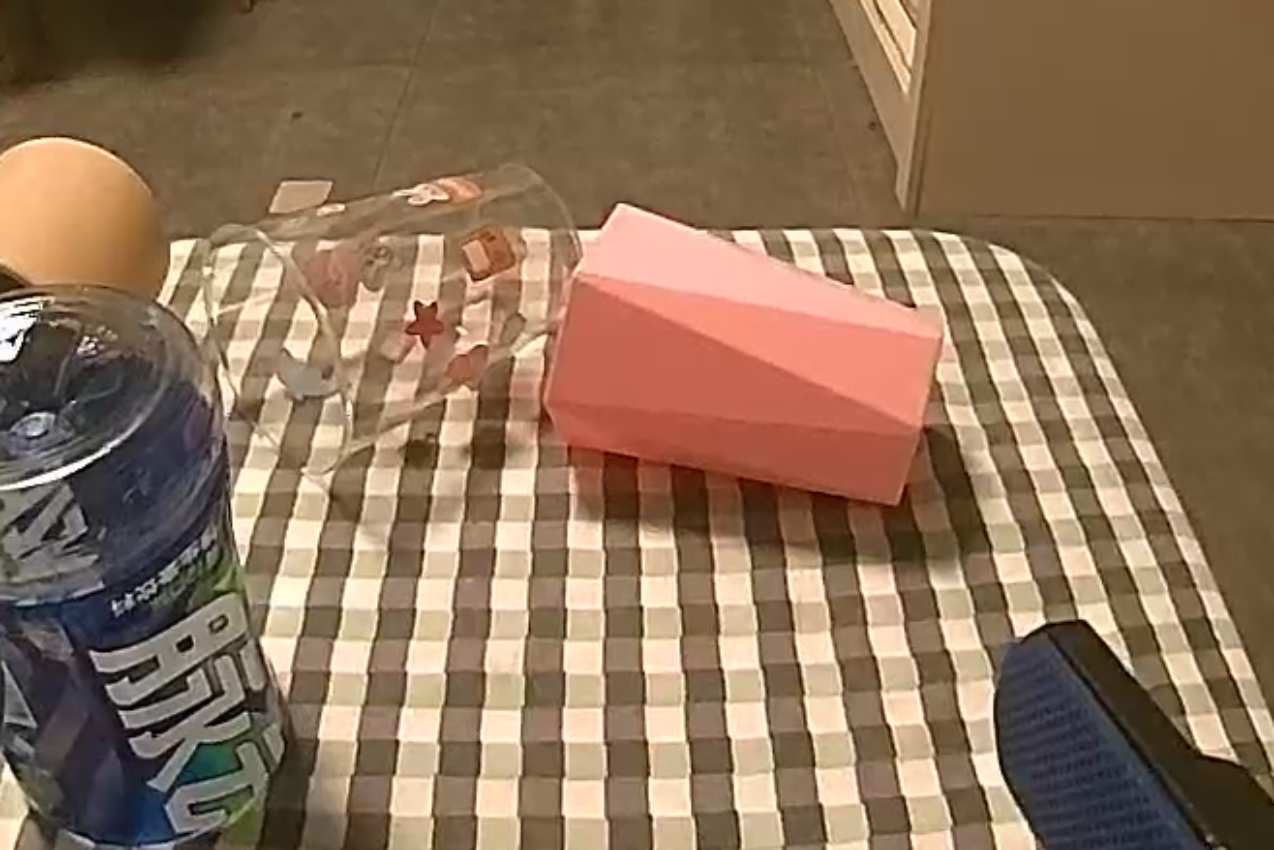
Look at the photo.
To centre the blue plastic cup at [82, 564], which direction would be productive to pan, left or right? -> left
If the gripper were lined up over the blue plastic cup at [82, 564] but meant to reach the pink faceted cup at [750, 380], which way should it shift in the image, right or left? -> right
